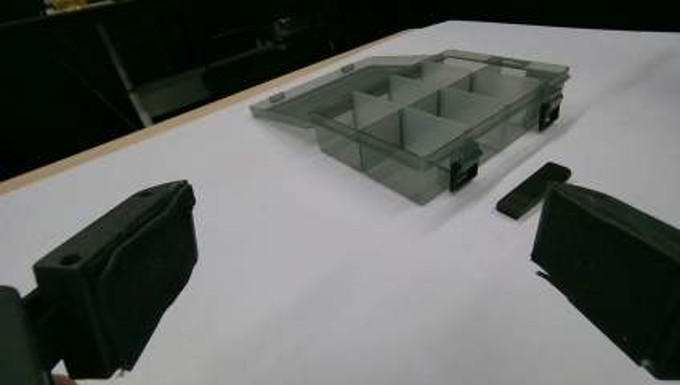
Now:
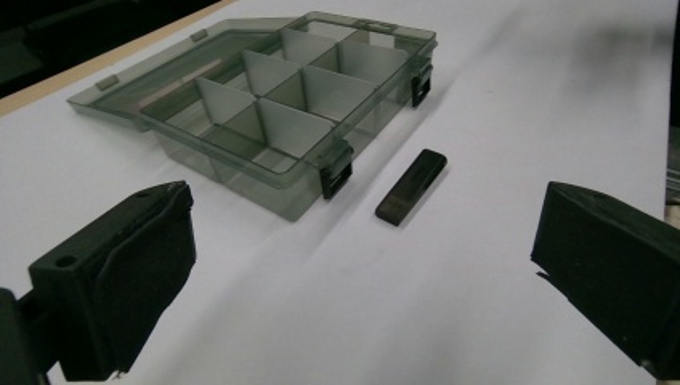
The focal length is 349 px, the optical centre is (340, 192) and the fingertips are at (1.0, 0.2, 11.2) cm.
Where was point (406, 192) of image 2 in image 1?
[528, 193]
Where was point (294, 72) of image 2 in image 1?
[433, 92]
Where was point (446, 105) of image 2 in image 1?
[574, 132]
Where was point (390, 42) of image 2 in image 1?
[521, 74]
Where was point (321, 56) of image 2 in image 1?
[457, 82]
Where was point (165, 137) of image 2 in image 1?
[328, 131]
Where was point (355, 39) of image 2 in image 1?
[488, 70]
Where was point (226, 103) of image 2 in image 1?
[374, 112]
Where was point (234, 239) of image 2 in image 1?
[371, 212]
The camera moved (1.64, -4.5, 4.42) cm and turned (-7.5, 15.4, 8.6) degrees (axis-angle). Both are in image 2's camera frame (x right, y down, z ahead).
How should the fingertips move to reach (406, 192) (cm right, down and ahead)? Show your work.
Same point in image 1: (528, 193)
Lens distortion: small
Corrected for the turn = (528, 193) rotated by (7.5, -15.4, -8.6) degrees = (417, 130)
Shift in y = 130 − 192 = -62 px
Pixels from centre = 130 − 192 = -62 px
Depth = (focal length × move down − pixels from centre × move ahead) / shift = (349 × (-4.5) − (-62) × 4.42) / (-62) = (-1570.5 − (-274.04)) / (-62) = -1296.46 / (-62) = 20.9 cm
Right of the camera = (x − centre x) × depth / focal length = (406 − 340) × 20.9 / 349 = 4.0 cm
Down from the camera = (y − centre y) × depth / focal length = (192 − 192) × 20.9 / 349 = 0.0 cm
From the fingertips = (right, down, depth) − fingertips = (4.0, 0.0, 20.9) − (1.0, 0.2, 11.2) = (3.0, -0.2, 9.7) cm
Is that point where the fingertips would close? no
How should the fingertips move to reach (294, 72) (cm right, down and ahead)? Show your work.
Same point in image 1: (433, 92)
Lens distortion: small
Corrected for the turn = (433, 92) rotated by (7.5, -15.4, -8.6) degrees = (320, 38)
Shift in y = 38 − 72 = -34 px
Pixels from centre = 38 − 192 = -154 px
Depth = (focal length × move down − pixels from centre × move ahead) / shift = (349 × (-4.5) − (-154) × 4.42) / (-34) = (-1570.5 − (-680.68)) / (-34) = -889.82 / (-34) = 26.2 cm
Right of the camera = (x − centre x) × depth / focal length = (294 − 340) × 26.2 / 349 = -3.5 cm
Down from the camera = (y − centre y) × depth / focal length = (72 − 192) × 26.2 / 349 = -9.0 cm
From the fingertips = (right, down, depth) − fingertips = (-3.5, -9.0, 26.2) − (1.0, 0.2, 11.2) = (-4.5, -9.2, 15.0) cm
Is that point where the fingertips would close? no
